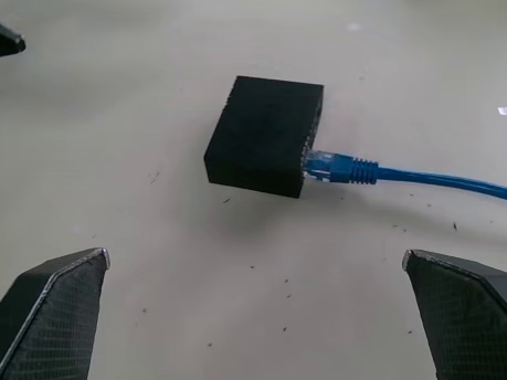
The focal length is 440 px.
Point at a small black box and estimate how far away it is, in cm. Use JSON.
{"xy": [260, 145], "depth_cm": 19.0}
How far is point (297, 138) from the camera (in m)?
0.188
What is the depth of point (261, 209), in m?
0.194
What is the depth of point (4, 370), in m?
0.058
